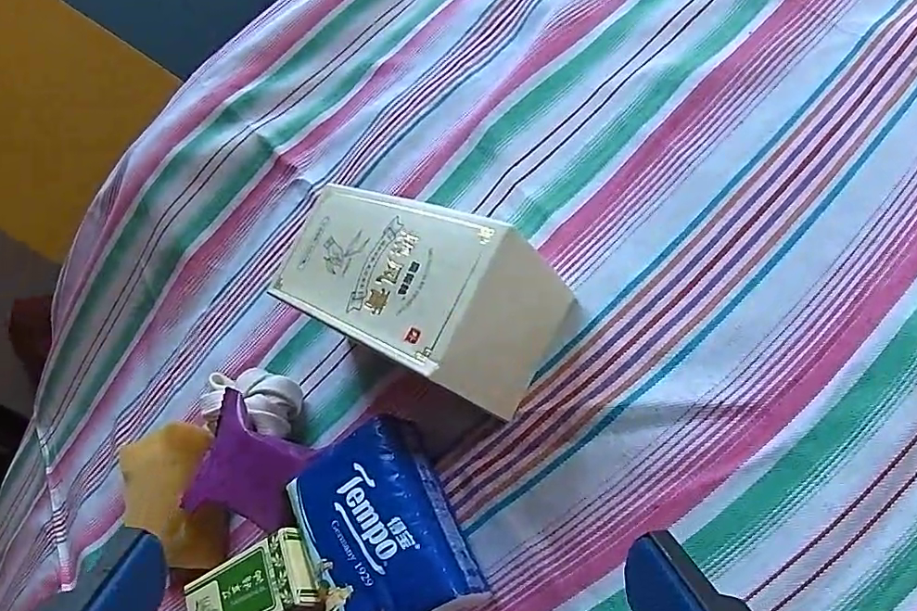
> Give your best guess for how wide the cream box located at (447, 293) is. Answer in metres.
0.049 m
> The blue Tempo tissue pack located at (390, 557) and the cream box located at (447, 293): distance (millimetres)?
84 mm
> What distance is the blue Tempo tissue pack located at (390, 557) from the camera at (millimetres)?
173 mm
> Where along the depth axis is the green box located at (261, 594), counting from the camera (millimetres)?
198 mm
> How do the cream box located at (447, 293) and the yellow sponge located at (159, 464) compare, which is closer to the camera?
The cream box
